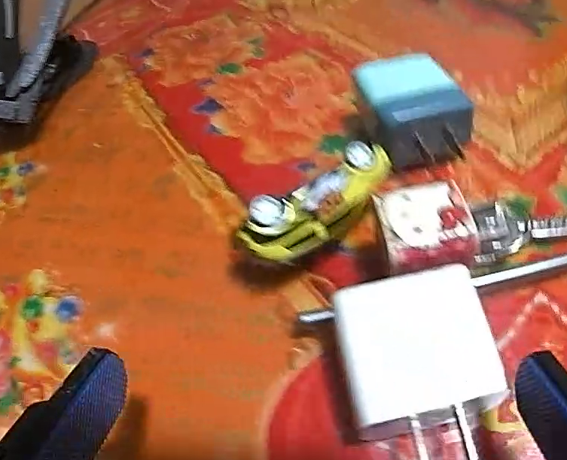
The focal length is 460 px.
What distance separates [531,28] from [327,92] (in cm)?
16.4

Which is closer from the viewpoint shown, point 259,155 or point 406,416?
point 406,416

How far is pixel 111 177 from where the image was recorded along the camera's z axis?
9.19 inches

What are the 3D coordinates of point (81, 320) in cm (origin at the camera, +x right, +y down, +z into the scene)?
(-8.6, 3.8, 18.0)

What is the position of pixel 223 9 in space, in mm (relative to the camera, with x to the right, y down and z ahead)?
(-52, -181, 347)

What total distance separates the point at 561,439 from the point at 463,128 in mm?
141

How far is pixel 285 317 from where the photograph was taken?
167 mm

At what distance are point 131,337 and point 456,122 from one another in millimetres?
159

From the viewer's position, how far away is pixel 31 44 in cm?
27.2

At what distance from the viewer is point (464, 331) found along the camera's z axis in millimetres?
120

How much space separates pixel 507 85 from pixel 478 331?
17.2cm

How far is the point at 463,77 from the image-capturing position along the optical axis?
0.788ft

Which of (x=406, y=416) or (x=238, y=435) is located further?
(x=238, y=435)

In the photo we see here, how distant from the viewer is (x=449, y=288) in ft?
0.425

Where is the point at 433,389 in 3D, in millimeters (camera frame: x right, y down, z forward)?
(39, 42, 112)

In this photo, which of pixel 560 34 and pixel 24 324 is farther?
pixel 560 34

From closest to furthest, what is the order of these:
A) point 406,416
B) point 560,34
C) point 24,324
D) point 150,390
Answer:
point 406,416, point 150,390, point 24,324, point 560,34

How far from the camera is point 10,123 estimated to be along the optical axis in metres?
0.256

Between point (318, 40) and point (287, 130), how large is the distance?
9.3 cm

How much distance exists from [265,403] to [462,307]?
72 mm

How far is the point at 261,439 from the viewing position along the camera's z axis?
139 mm

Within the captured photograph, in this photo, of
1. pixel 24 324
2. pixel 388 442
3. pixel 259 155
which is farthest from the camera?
pixel 259 155

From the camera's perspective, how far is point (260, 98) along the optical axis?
0.255 m
